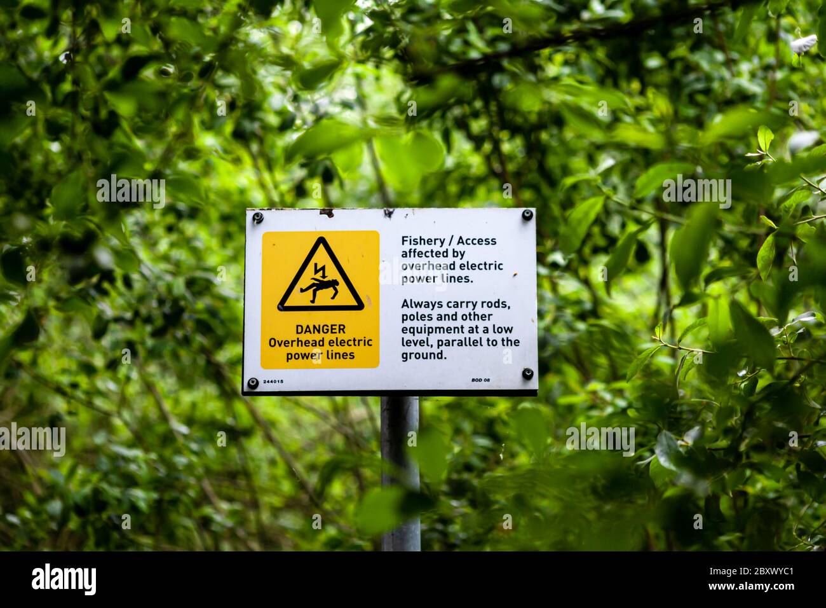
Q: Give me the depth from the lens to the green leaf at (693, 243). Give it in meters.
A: 0.985 m
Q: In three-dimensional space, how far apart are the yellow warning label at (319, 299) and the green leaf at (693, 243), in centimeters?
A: 51.5 cm
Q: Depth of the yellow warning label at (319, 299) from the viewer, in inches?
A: 52.4 in
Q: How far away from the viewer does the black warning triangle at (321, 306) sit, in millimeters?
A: 1329 mm
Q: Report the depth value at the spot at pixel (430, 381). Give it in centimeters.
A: 131.6 cm
